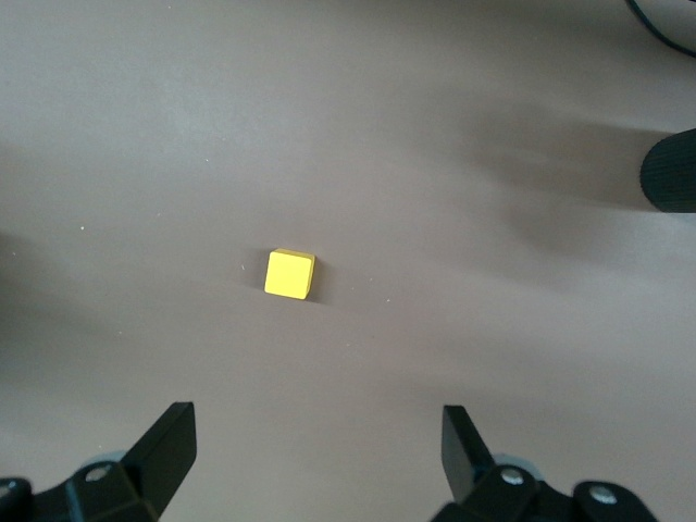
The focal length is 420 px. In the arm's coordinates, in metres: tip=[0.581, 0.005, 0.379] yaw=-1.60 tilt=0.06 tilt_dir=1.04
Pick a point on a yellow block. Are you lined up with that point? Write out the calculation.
Yellow block: at (290, 273)
Where the gripper would land: (354, 282)
Gap right in the picture ≈ -0.074 m
Gap up in the picture ≈ 0.018 m
Picture right, in the arm's axes = (cos(yaw), sin(yaw)) = (cos(-1.60), sin(-1.60)) = (-0.029, -1.000)
Picture up, in the arm's axes = (-sin(yaw), cos(yaw)) = (1.000, -0.029)
Move = gap right · picture right + gap up · picture up = -0.074 · (-0.029, -1.000) + 0.018 · (1.000, -0.029) = (0.020, 0.073) m
New position = tip + move = (0.581, 0.005) + (0.020, 0.073) = (0.601, 0.078) m
Length of the move = √(0.020² + 0.073²) = 0.076 m
Lined up (within 0.02 m)? 0.076 ≥ 0.02, so no
